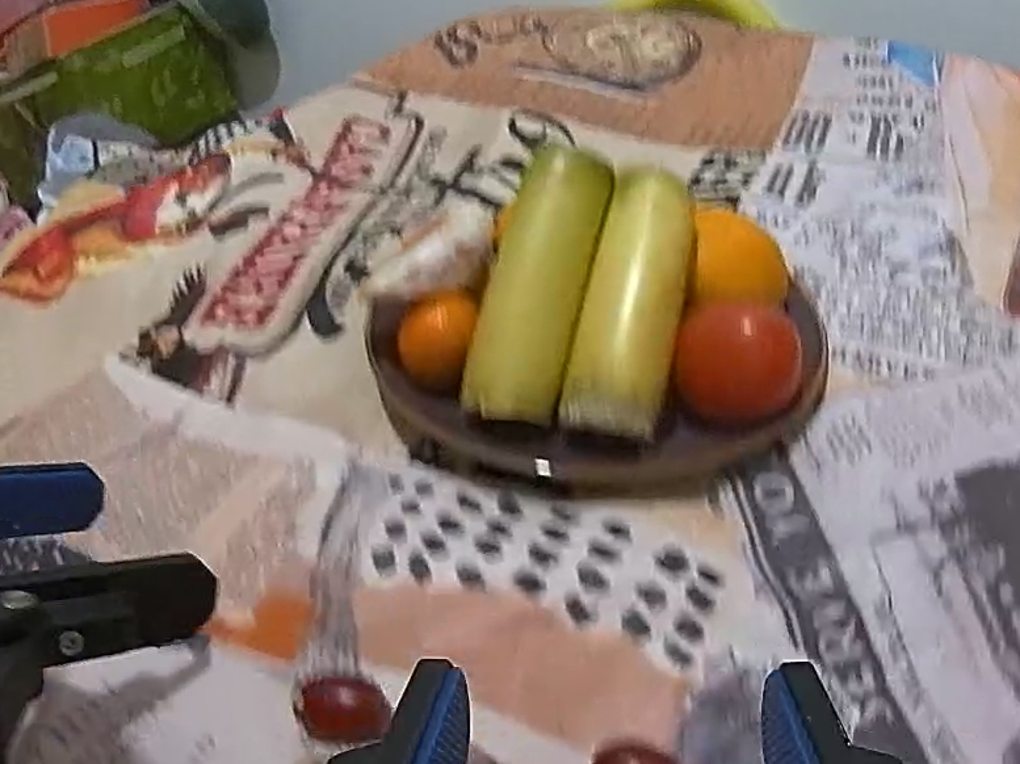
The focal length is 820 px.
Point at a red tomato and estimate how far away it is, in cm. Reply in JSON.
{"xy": [738, 351], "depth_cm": 28.4}
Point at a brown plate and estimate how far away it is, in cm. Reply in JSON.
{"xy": [687, 452], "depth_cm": 28.3}
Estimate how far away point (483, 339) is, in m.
0.284
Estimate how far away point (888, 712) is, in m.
0.236
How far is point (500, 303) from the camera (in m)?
0.285
